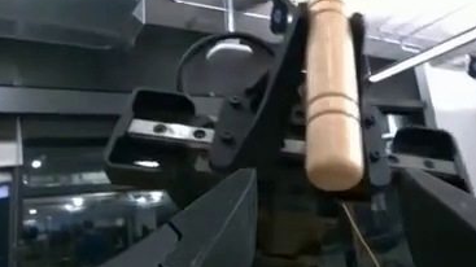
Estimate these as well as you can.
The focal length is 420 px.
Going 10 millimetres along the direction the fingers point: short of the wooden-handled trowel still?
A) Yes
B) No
A
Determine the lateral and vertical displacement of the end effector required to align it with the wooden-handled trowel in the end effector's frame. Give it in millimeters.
1 millimetre to the left, 8 millimetres up
